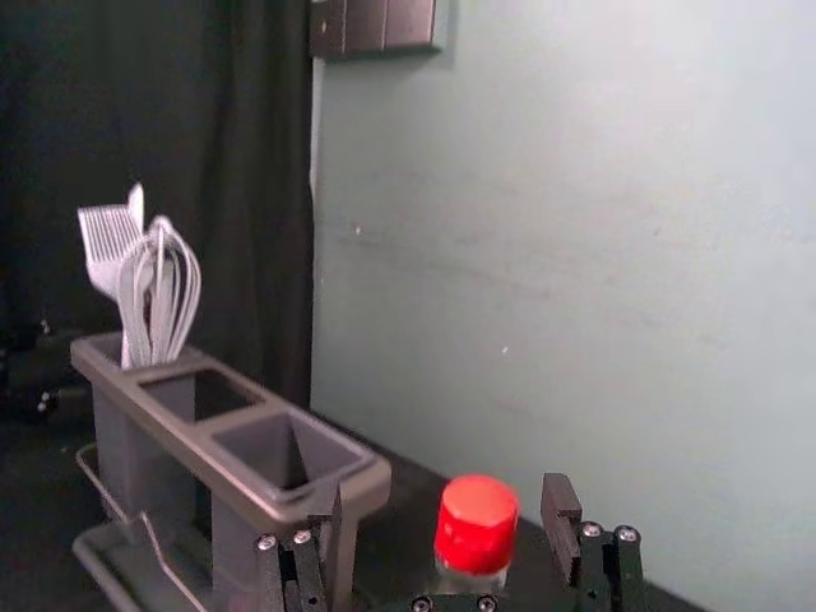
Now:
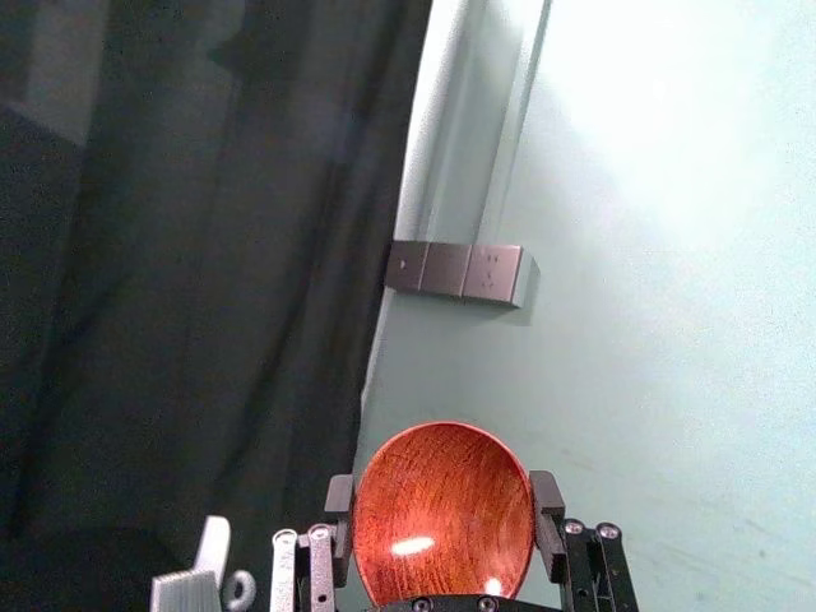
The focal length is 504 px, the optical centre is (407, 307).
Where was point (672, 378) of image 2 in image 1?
[585, 88]
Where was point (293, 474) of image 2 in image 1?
[260, 257]
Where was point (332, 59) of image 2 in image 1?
out of view
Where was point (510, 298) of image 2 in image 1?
[430, 37]
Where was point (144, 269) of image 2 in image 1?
[49, 57]
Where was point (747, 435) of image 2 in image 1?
[649, 128]
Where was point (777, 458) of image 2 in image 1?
[673, 144]
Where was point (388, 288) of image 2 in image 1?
[316, 60]
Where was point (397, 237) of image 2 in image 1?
[314, 1]
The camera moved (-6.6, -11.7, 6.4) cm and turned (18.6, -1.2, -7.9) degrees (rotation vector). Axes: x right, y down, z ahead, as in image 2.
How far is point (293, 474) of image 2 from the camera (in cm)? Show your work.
Same point in image 1: (260, 257)
Lens distortion: small
Without the rotation = (260, 257) rotated by (-18.6, 1.2, 7.9) degrees = (266, 402)
Disparity in y = 402 − 474 = -72 px
Pixels from centre = 402 − 307 = 95 px
Depth = (focal length × move down − pixels from centre × move ahead) ÷ disparity = (504 × (-11.7) − 95 × 6.4) ÷ (-72) = (-5896.8 − 608) ÷ (-72) = -6504.8 ÷ (-72) = 90.3 cm
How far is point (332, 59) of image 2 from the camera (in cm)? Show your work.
Same point in image 1: out of view, so can't triangulate
Estimated depth ≈ 85.2 cm
